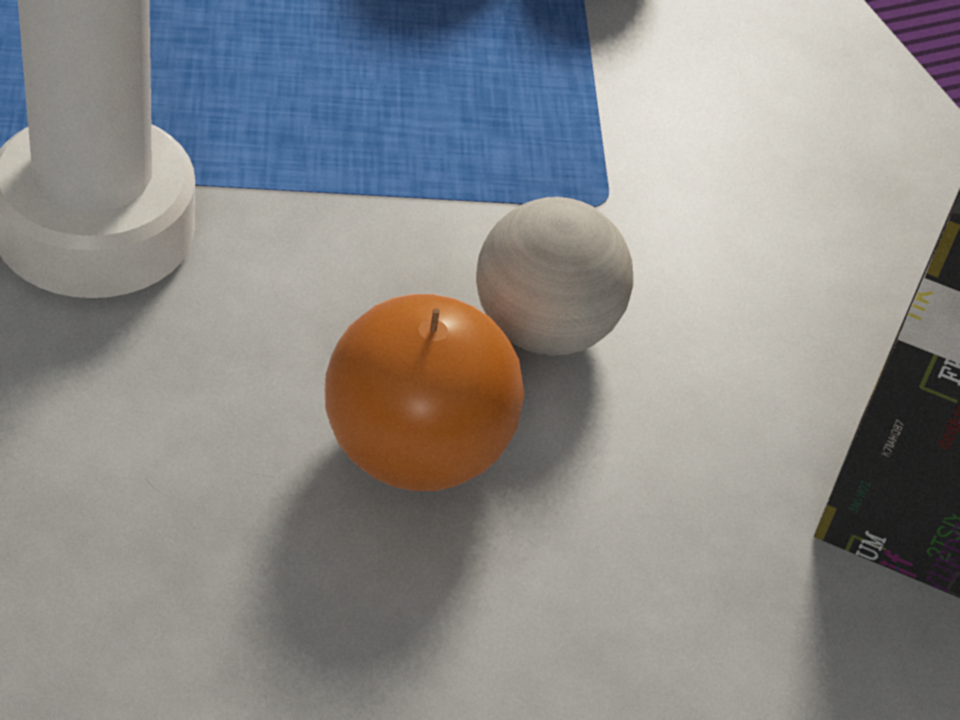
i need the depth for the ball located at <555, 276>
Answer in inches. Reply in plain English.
Somewhere near 27.7 in.

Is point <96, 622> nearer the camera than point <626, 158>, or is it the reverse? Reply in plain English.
I'd say point <96, 622>.

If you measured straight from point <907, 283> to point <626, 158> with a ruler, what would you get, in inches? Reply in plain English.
Approximately 5.4 in.

